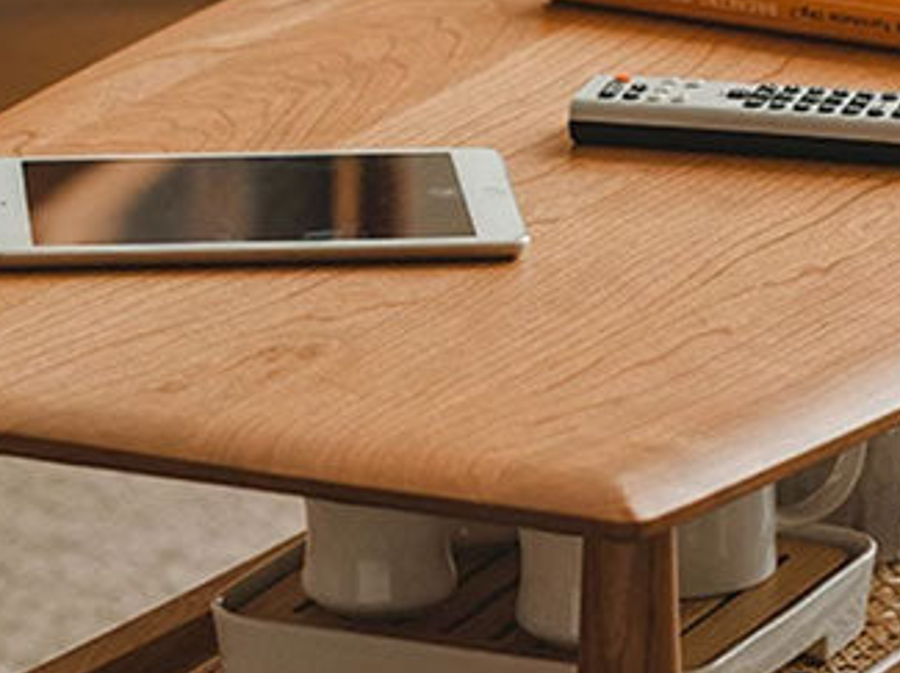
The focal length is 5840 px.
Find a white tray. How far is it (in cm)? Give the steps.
Location: (510, 657)
Edges: (222, 663), (859, 624)
Size in the image = √((859 − 222)² + (663 − 624)²) = 638 px
True size ≈ 24.5 cm
Distance = focal length × true size / size in the image = 5840 × 24.5 / 638 = 224.3 cm
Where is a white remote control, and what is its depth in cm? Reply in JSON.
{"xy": [774, 120], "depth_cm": 231.3}
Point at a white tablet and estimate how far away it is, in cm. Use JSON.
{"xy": [245, 206], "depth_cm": 223.2}
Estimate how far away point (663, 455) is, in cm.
201.1
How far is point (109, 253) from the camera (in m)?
2.181
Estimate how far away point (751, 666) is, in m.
2.253
